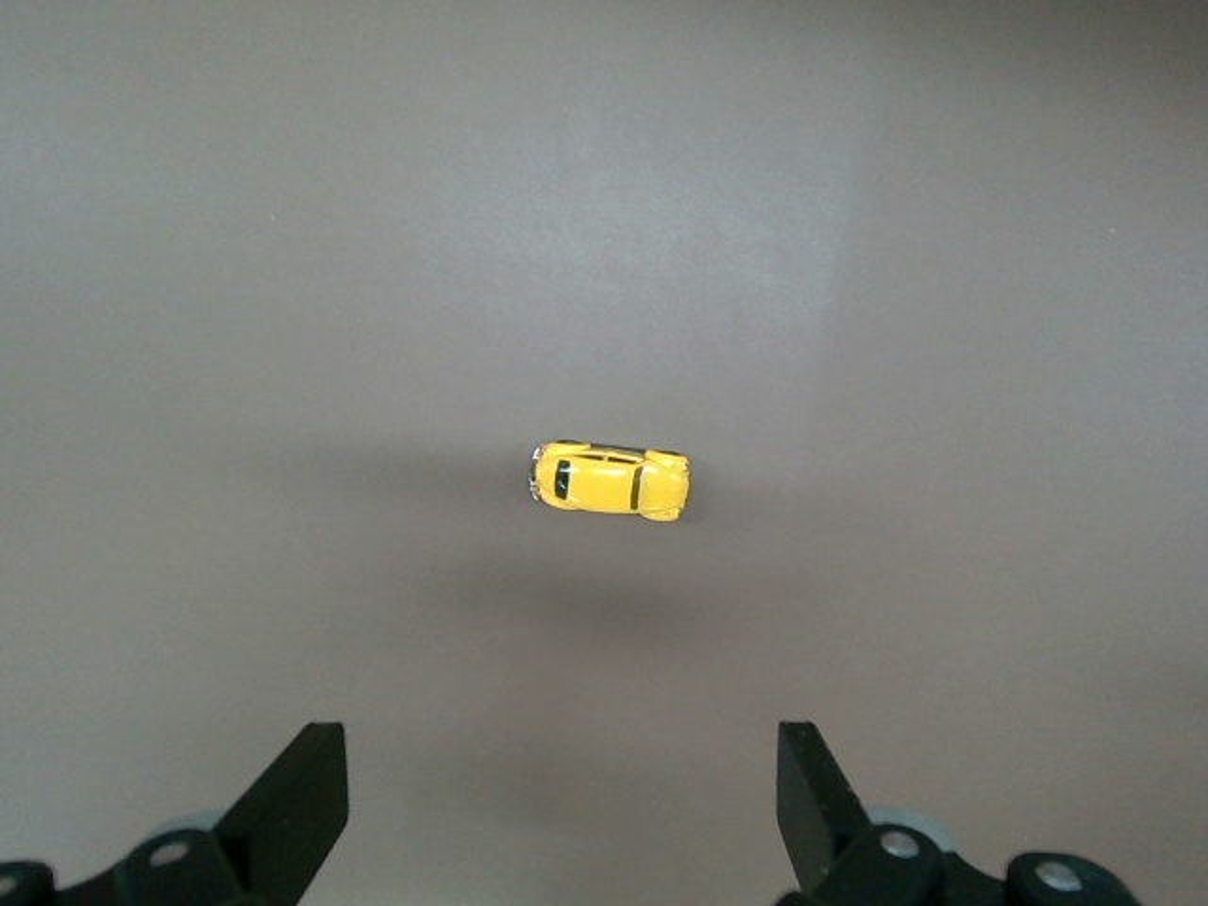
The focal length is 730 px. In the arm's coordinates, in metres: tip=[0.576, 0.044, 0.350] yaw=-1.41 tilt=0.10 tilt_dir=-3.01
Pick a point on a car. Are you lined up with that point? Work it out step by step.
Car: at (608, 482)
Where the gripper would land: (595, 461)
Offset right in the picture ≈ 0.009 m
Offset up in the picture ≈ -0.014 m
Picture right, in the arm's axes = (cos(yaw), sin(yaw)) = (cos(-1.41), sin(-1.41)) = (0.160, -0.987)
Picture up, in the arm's axes = (-sin(yaw), cos(yaw)) = (0.987, 0.160)
Move = offset right × picture right + offset up × picture up = 0.009 × (0.160, -0.987) + (-0.014) × (0.987, 0.160) = (-0.012, -0.011) m
Target = tip + move = (0.576, 0.044) + (-0.012, -0.011) = (0.564, 0.033) m
Distance to move = √((-0.012)² + (-0.011)²) = 0.016 m
Lined up (within 0.02 m)? 0.016 < 0.02, so yes
